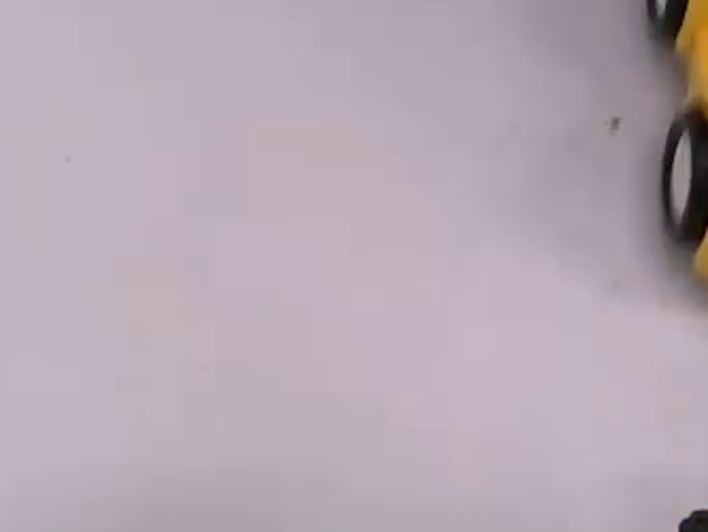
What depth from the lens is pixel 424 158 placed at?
0.192 metres

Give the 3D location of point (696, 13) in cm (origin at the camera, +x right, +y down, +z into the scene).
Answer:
(6.8, -5.0, 17.2)

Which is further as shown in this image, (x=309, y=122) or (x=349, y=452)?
(x=309, y=122)

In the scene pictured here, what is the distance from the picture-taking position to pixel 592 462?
0.550 ft

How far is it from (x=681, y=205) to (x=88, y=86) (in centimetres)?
14.3

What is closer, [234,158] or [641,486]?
[641,486]

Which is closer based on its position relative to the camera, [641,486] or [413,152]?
[641,486]

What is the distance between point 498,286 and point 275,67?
7.7 cm

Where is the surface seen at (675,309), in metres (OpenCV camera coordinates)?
(0.064, 0.009, 0.175)

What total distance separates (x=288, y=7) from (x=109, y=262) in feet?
0.258

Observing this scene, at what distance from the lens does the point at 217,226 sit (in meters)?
0.193

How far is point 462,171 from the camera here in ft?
0.624

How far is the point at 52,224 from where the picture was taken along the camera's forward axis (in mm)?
199

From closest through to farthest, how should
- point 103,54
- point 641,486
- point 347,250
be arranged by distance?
1. point 641,486
2. point 347,250
3. point 103,54

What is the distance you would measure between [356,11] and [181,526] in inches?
5.05

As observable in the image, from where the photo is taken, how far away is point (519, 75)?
196 millimetres

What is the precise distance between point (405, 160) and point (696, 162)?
6.1cm

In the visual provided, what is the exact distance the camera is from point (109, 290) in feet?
0.628

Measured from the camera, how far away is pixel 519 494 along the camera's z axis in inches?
6.58

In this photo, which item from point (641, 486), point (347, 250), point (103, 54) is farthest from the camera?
point (103, 54)

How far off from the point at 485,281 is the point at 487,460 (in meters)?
0.037

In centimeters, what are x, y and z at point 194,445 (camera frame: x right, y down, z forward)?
(-3.5, 3.9, 17.8)

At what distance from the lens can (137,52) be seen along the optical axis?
0.694 feet
